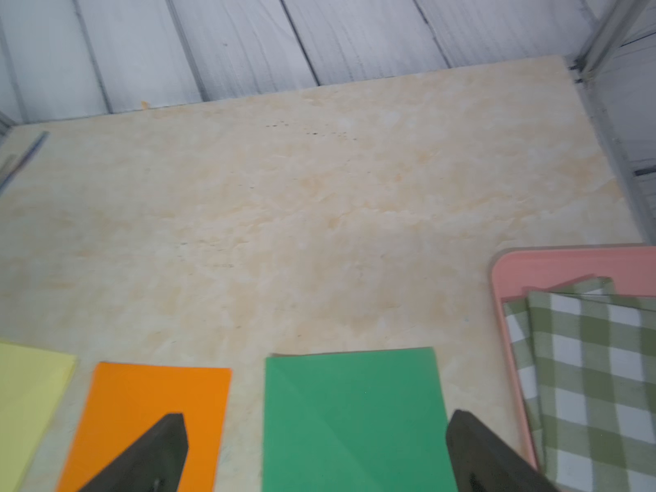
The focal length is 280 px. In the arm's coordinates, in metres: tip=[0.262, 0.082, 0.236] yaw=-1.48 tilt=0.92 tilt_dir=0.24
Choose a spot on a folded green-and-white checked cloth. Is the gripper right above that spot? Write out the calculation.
Folded green-and-white checked cloth: at (620, 365)
Where the gripper would land: (360, 402)
Error right in the image: about 0.241 m
Error up in the image: about 0.033 m
Image right, in the arm's axes = (cos(yaw), sin(yaw)) = (cos(-1.48), sin(-1.48)) = (0.091, -0.996)
Image up, in the arm's axes = (-sin(yaw), cos(yaw)) = (0.996, 0.091)
Move = error right * image right + error up * image up = 0.241 * (0.091, -0.996) + 0.033 * (0.996, 0.091) = (0.055, -0.237) m
Goal = tip + move = (0.262, 0.082) + (0.055, -0.237) = (0.317, -0.155) m
Distance to move = sqrt(0.055^2 + (-0.237)^2) = 0.243 m
Lined up (within 0.02 m)? 0.243 >= 0.02, so no
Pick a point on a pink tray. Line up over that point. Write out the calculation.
Pink tray: at (569, 263)
Where the gripper would land: (360, 402)
Error right in the image: about 0.241 m
Error up in the image: about 0.137 m
Image right, in the arm's axes = (cos(yaw), sin(yaw)) = (cos(-1.48), sin(-1.48)) = (0.091, -0.996)
Image up, in the arm's axes = (-sin(yaw), cos(yaw)) = (0.996, 0.091)
Move = error right * image right + error up * image up = 0.241 * (0.091, -0.996) + 0.137 * (0.996, 0.091) = (0.158, -0.228) m
Goal = tip + move = (0.262, 0.082) + (0.158, -0.228) = (0.420, -0.146) m
Distance to move = sqrt(0.158^2 + (-0.228)^2) = 0.277 m
Lined up already (within 0.02 m)? 0.277 >= 0.02, so no
